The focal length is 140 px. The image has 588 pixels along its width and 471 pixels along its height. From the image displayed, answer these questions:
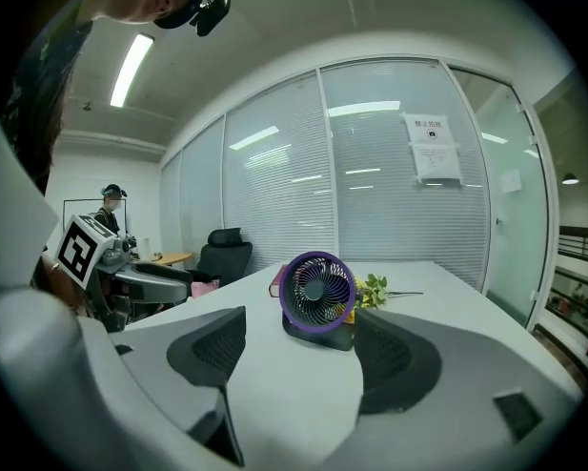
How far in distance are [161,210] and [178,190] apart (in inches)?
37.72

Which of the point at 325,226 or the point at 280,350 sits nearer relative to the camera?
the point at 280,350

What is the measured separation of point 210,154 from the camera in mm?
1467

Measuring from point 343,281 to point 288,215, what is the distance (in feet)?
2.888

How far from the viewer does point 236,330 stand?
2.98 inches

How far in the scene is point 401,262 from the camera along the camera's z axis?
757mm

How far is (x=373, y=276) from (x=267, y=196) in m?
0.988

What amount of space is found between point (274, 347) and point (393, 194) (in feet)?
3.187

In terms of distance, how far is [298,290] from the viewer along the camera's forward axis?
0.958 feet

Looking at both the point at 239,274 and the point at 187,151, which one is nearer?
the point at 239,274

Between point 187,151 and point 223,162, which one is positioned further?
point 187,151

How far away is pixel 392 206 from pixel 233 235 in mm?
1209

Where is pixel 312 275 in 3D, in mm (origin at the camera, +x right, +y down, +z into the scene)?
(37, 80, 284)

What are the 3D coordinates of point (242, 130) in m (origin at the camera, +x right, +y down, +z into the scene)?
(-0.521, -1.072, 1.238)

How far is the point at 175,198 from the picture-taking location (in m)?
1.909

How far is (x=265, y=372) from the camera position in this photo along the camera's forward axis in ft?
0.634

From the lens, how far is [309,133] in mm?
966

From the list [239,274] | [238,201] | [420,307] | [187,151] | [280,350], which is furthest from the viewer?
[187,151]

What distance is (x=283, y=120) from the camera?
3.436 ft

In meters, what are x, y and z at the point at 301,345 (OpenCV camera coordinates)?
(0.016, 0.233, 0.260)

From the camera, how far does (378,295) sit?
36.7 centimetres

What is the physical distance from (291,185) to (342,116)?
0.648m

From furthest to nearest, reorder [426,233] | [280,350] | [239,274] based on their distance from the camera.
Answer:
[239,274] > [426,233] > [280,350]
